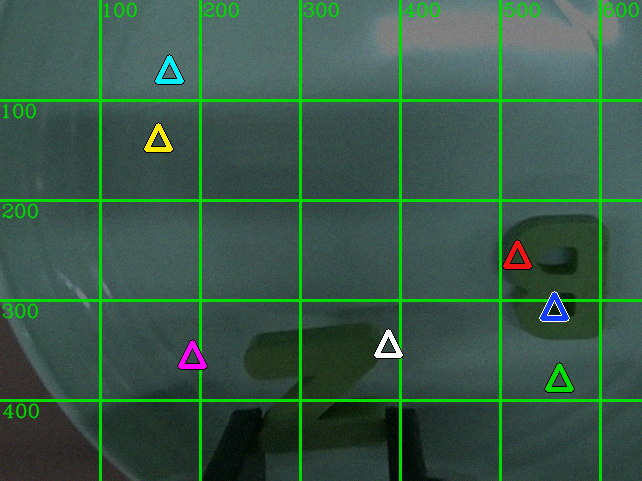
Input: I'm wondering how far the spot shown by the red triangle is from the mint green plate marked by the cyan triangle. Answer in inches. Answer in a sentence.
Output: I'd say 3.9 inches.
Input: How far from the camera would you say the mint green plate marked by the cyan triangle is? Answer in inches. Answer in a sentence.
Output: It's 6.3 inches away.
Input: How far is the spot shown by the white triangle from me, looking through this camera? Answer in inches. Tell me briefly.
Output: 6.7 inches or so.
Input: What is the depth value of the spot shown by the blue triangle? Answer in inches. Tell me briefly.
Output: Around 6.2 inches.
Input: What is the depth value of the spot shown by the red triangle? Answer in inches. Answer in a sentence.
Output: It's about 6.0 inches away.
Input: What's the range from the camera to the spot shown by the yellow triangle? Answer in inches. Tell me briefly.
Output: Roughly 6.5 inches.
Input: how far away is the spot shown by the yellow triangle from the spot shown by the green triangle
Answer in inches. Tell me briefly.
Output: About 4.9 inches apart.
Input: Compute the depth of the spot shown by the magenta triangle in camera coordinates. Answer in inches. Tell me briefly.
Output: Close to 7.0 inches.
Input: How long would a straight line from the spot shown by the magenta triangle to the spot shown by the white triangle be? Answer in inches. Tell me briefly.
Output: About 2.2 inches.
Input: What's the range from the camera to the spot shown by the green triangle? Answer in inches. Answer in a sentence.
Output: It's 6.5 inches away.
